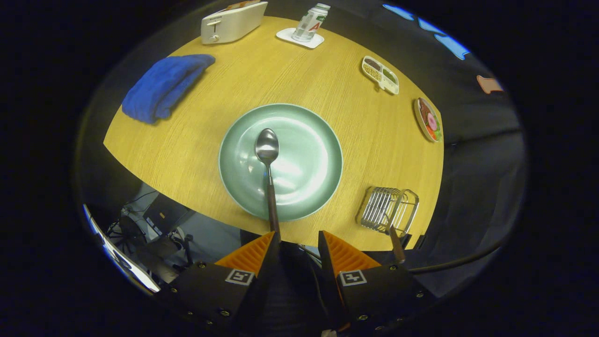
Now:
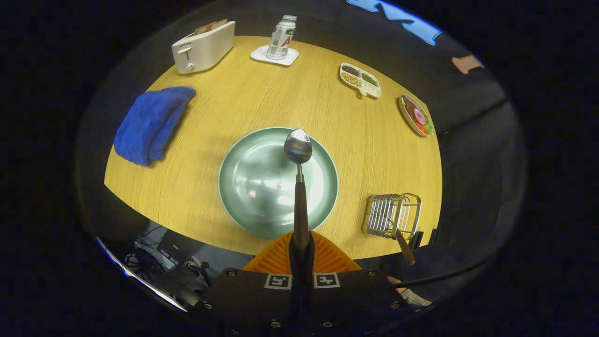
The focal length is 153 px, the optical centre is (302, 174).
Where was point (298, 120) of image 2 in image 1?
[313, 99]
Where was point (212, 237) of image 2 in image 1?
[203, 207]
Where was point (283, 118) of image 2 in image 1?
[298, 95]
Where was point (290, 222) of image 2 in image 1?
[285, 202]
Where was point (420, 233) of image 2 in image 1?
[408, 236]
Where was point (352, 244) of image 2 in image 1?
[343, 232]
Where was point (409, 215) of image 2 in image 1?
[404, 214]
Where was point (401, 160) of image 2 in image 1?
[405, 158]
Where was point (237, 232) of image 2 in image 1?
[230, 206]
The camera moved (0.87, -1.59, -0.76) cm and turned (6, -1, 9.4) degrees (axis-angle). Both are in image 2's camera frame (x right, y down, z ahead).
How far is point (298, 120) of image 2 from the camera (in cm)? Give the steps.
Same point in image 1: (313, 99)
Lens distortion: too large to triangulate
Depth ~ 30.0 cm
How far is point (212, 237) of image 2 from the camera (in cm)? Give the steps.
Same point in image 1: (203, 207)
Lens distortion: too large to triangulate
Depth ~ 20.6 cm
